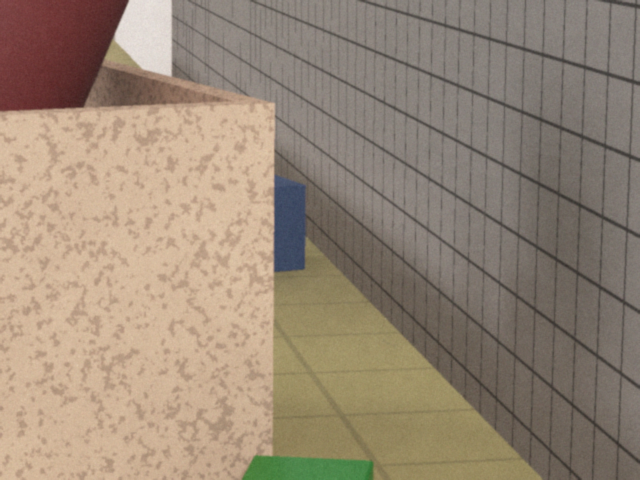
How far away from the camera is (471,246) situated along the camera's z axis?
94.8 cm

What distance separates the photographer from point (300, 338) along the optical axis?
2.417 feet

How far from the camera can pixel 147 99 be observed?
0.54 meters

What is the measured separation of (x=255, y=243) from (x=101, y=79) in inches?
4.48

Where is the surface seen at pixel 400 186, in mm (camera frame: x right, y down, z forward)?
(47, -31, 1100)

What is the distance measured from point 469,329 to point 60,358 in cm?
51.2

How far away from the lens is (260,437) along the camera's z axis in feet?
1.61

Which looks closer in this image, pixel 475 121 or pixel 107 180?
pixel 107 180

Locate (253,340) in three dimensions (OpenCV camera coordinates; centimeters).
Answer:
(-1.7, 2.6, 48.5)

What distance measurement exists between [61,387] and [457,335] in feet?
1.75

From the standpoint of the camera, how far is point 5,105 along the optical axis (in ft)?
1.65

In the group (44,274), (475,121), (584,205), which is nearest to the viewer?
(44,274)

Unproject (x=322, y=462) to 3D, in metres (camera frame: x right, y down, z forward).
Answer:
(0.001, 0.056, 0.477)

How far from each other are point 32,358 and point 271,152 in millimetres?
79

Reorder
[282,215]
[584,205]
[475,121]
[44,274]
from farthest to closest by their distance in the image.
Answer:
[475,121] → [282,215] → [584,205] → [44,274]

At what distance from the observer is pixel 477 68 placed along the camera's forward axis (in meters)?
0.93

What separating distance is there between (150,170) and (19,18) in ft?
0.21

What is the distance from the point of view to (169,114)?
18.28 inches

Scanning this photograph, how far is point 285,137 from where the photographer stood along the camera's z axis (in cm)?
149.0

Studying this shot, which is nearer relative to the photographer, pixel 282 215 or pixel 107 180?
pixel 107 180

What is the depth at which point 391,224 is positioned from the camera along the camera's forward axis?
3.692 ft

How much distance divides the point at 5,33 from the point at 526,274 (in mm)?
406
